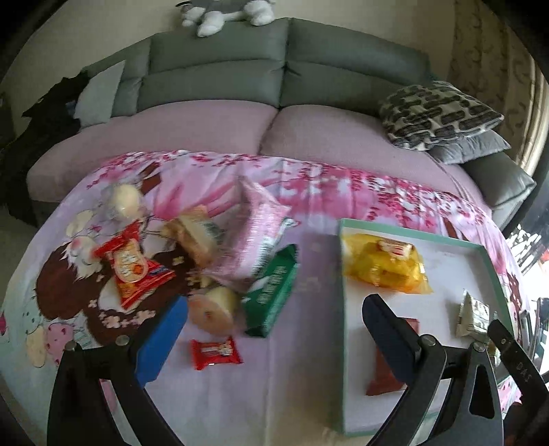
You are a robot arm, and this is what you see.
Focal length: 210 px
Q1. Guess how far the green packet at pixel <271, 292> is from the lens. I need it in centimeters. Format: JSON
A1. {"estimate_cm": 16.8}

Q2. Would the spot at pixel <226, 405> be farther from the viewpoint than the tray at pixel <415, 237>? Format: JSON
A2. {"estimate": false}

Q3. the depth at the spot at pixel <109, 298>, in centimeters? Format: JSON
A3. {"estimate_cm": 18.1}

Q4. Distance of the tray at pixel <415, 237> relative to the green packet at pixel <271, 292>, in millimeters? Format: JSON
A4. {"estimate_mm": 217}

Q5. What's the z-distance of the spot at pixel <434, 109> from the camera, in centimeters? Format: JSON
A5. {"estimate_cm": 39.1}

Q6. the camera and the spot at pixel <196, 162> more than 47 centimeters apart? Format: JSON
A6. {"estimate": false}

